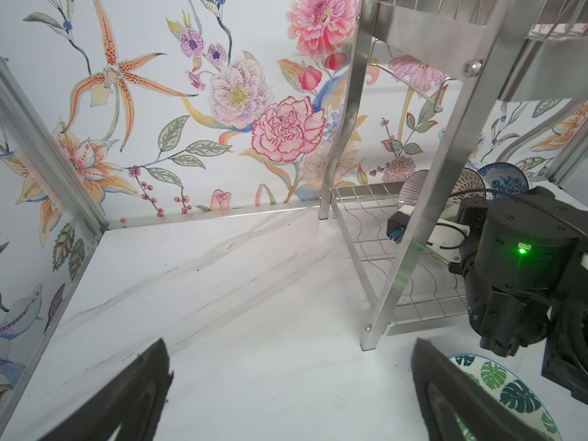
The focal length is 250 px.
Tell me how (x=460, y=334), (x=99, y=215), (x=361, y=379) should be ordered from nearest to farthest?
(x=361, y=379)
(x=460, y=334)
(x=99, y=215)

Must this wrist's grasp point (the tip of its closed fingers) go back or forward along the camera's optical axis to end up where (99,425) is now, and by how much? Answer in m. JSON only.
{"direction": "back", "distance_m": 0.033}

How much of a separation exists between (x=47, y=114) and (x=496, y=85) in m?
0.612

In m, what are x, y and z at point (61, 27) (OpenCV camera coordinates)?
(-0.339, -0.264, 0.350)

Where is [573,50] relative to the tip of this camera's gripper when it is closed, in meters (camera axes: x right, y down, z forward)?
(0.153, -0.135, 0.039)

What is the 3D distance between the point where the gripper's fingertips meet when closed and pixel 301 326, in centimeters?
31.8

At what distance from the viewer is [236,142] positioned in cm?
51.3

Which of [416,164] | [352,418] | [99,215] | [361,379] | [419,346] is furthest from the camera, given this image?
[416,164]

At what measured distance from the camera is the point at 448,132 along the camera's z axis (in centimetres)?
16.7

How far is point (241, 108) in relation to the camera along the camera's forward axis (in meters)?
0.473

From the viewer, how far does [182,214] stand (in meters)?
0.594

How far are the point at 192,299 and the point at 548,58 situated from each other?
472 millimetres

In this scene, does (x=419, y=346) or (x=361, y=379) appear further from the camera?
(x=361, y=379)

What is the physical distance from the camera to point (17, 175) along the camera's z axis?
0.400 m

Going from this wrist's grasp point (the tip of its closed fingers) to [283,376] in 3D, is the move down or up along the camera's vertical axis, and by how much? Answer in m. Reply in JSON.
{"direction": "down", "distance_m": 0.152}

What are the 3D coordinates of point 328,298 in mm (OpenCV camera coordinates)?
(59, 125, 427)

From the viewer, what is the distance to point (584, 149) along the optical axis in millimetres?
644

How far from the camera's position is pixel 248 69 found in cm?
43.3

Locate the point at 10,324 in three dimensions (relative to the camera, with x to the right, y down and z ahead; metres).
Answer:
(-0.432, 0.148, 0.375)

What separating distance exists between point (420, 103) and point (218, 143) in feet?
1.453

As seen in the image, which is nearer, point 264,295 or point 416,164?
point 264,295

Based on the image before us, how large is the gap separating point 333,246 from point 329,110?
10.32 inches

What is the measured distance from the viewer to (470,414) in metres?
0.067

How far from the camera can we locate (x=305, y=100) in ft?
1.596

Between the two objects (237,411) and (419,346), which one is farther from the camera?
(237,411)

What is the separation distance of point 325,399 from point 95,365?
32.3 centimetres

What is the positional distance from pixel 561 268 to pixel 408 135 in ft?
1.498
